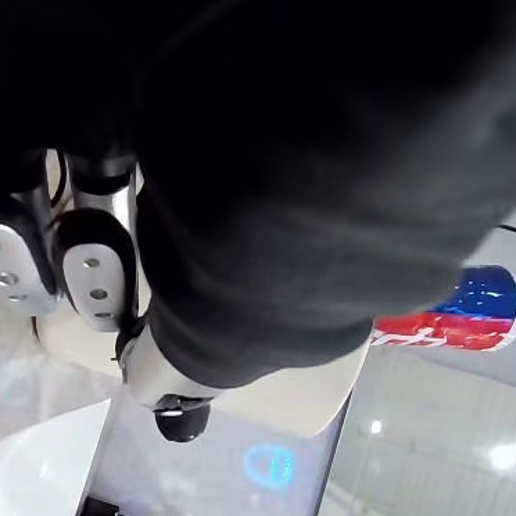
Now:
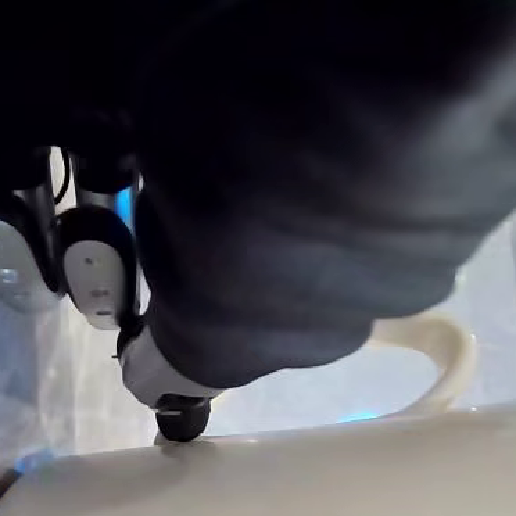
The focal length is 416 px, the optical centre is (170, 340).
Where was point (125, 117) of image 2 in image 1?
on the gripper
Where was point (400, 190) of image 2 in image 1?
on the gripper
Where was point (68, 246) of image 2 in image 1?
on the gripper
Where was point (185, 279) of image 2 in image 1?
on the gripper
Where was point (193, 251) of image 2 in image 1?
on the gripper
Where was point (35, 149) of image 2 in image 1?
on the gripper
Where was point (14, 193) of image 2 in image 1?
on the gripper
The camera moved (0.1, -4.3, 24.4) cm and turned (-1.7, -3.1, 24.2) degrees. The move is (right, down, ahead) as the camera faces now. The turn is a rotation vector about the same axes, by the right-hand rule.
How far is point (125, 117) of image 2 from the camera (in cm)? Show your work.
Match in image 1: it moves with the camera, so can't triangulate
Depth ≈ 7.2 cm
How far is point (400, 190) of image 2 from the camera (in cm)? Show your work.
Match in image 1: it moves with the camera, so can't triangulate
Depth ≈ 4.8 cm
